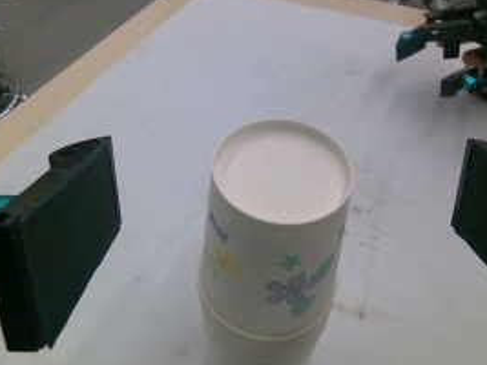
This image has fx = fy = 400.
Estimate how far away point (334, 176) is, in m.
0.151
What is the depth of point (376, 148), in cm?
42.3
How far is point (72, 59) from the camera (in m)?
1.595
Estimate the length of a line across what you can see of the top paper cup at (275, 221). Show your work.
Real size ≈ 9.5 cm
Opposite edges: (257, 332), (291, 123)
Apparent size = √((291 − 257)² + (332 − 123)²) = 212 px
